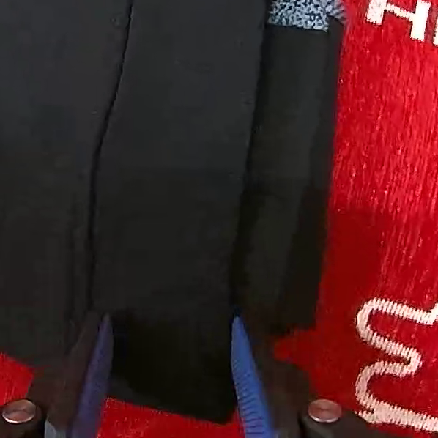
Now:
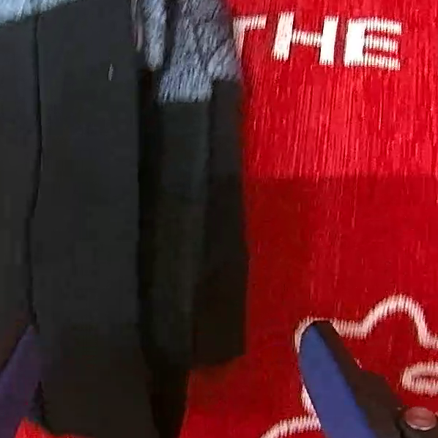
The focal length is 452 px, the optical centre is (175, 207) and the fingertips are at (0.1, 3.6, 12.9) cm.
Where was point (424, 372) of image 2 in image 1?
out of view
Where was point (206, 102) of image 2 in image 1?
[322, 34]
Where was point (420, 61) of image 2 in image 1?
out of view
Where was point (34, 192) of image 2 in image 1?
[111, 99]
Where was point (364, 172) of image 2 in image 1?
out of view
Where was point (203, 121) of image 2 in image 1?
[317, 53]
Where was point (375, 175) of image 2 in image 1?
out of view
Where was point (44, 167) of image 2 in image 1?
[126, 73]
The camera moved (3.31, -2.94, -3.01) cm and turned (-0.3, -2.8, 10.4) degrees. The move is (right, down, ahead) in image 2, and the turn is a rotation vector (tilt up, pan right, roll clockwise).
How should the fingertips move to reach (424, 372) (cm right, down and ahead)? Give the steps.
Match in image 1: out of view, so can't triangulate
Depth ≈ 16.8 cm
Right of the camera ≈ 11.0 cm
Down from the camera ≈ 7.3 cm
Offset = (right, down, depth) − fingertips = (11.0, 7.3, 16.8) − (0.1, 3.6, 12.9) = (10.9, 3.7, 3.9) cm
Between the fingers? no
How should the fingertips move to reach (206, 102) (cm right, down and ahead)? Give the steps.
Match in image 1: (322, 34)
Lens distortion: too large to triangulate
Depth ≈ 16.8 cm
Right of the camera = (x − centre x) × depth ÷ focal length = (206 − 175) × 16.8 ÷ 452 = 1.2 cm
Down from the camera = (y − centre y) × depth ÷ focal length = (102 − 207) × 16.8 ÷ 452 = -3.9 cm
Offset = (right, down, depth) − fingertips = (1.2, -3.9, 16.8) − (0.1, 3.6, 12.9) = (1.1, -7.5, 3.9) cm
Between the fingers? no
